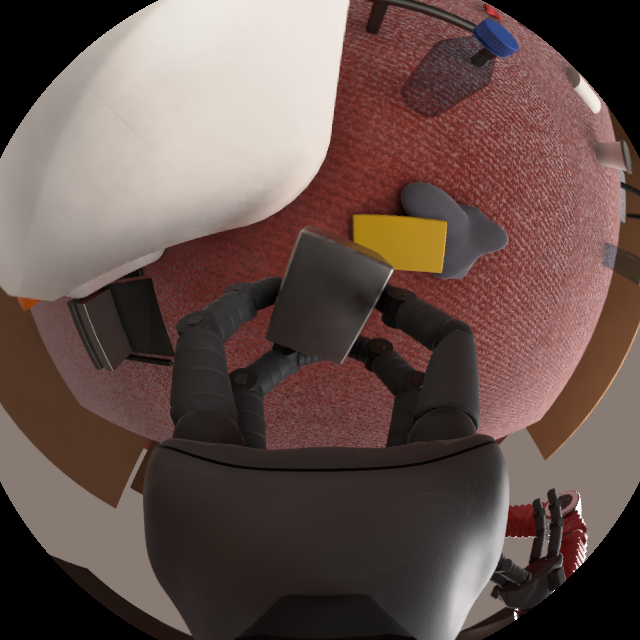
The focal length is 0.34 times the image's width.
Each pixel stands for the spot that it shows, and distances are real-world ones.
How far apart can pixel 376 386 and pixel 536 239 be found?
0.337 meters

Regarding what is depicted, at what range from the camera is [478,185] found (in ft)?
0.544

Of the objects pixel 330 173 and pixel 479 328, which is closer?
pixel 330 173

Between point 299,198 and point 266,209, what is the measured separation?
0.214 ft

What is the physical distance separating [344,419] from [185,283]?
0.317 metres

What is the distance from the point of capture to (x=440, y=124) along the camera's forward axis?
13.7 centimetres

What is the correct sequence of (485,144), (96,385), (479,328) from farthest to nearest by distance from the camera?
1. (96,385)
2. (479,328)
3. (485,144)

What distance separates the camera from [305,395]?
31.0cm

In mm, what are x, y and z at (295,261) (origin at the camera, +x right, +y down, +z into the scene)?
(-11, -25, 90)

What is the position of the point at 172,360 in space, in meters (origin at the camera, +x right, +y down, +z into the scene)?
(-0.236, 0.065, 0.286)

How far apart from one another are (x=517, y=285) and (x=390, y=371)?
28.6 cm

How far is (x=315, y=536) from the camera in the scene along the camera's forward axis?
1.8 cm

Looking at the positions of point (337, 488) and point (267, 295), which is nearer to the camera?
point (337, 488)

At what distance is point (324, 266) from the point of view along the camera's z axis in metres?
0.091

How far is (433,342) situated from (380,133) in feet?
0.675

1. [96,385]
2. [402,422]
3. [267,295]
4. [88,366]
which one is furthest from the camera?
[96,385]

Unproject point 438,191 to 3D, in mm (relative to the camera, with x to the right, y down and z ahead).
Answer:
(118, -128, 166)

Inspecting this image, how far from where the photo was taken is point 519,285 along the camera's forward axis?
220 millimetres

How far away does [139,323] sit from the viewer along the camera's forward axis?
254 millimetres

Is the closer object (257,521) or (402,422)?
(257,521)

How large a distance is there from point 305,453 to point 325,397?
0.291 m

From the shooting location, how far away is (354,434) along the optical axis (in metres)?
0.363

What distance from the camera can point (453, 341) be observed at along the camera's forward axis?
2.57 inches
